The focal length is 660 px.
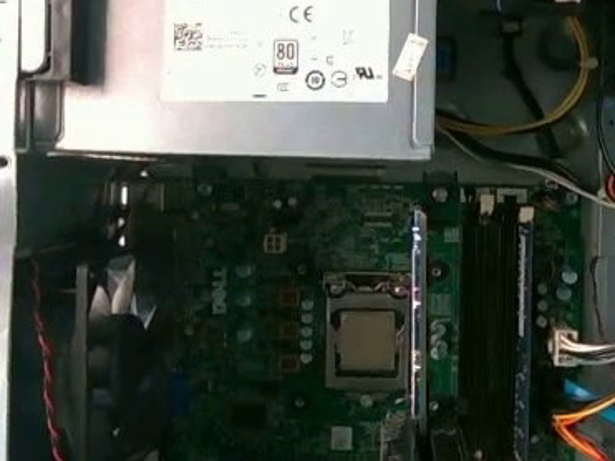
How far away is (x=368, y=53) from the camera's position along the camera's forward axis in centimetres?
22.1

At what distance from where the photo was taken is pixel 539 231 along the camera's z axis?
354 mm

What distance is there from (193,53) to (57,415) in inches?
5.23

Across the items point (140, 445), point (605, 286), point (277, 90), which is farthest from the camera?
point (605, 286)

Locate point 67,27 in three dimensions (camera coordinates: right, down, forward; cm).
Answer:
(-7.9, -6.8, 22.3)

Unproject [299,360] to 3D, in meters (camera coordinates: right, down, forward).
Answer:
(-0.004, 0.072, 0.374)

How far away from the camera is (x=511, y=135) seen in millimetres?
359

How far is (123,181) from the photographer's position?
33.9 cm

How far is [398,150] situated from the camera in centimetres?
22.2

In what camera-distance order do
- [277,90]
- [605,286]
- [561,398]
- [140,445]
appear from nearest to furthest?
[277,90] < [140,445] < [561,398] < [605,286]

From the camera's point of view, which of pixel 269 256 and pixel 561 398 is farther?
pixel 269 256

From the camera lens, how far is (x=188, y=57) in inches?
9.01

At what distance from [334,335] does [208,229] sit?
0.302 ft

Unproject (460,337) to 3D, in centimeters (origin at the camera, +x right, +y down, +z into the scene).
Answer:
(8.4, 5.9, 36.0)

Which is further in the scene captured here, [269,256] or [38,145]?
[269,256]

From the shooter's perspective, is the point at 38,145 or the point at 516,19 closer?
the point at 38,145

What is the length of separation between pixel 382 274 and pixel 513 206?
0.265 ft

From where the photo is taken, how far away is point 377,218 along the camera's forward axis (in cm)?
36.7

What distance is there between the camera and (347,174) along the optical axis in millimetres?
371

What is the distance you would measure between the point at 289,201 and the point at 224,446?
0.144 metres

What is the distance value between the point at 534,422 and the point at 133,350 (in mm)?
210

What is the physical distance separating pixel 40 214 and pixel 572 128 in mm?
274

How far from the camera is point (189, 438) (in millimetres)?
387
